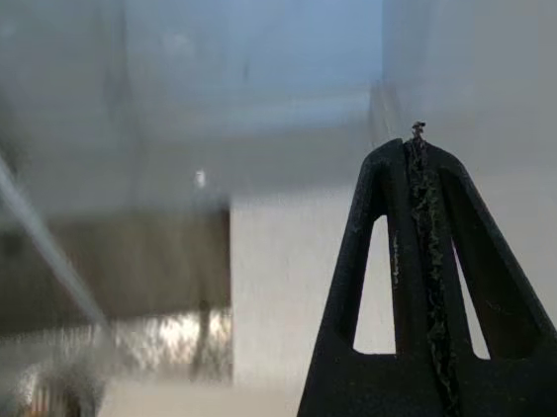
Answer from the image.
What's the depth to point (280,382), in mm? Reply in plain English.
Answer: Measured from the camera, point (280,382) is 526 mm away.
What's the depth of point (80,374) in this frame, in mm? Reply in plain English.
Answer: The estimated depth of point (80,374) from the camera is 785 mm.
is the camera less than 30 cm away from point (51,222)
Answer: No
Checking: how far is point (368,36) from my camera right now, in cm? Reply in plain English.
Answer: Point (368,36) appears at a camera distance of 63.2 cm.
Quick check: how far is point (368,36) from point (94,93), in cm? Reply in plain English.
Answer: From point (368,36) to point (94,93) it is 29.1 cm.
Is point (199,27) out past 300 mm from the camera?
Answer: Yes
